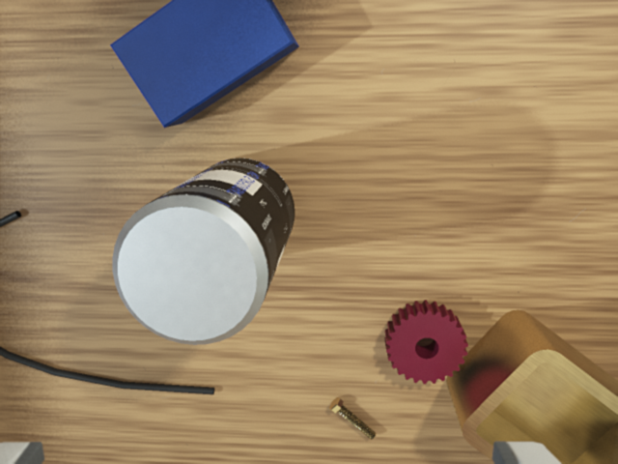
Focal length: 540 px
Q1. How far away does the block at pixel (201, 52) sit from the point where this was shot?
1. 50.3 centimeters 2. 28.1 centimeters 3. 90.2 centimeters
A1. 2.

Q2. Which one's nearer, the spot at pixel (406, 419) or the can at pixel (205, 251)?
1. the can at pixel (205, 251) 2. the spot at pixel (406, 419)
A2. 1.

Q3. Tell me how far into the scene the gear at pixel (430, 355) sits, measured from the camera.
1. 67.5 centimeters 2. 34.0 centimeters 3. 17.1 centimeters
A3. 2.

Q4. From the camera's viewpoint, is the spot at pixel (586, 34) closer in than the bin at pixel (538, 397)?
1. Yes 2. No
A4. 1.

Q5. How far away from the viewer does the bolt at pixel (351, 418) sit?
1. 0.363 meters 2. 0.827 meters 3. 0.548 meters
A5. 1.

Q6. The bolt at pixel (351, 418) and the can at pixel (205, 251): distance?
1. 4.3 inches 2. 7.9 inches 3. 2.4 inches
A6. 2.

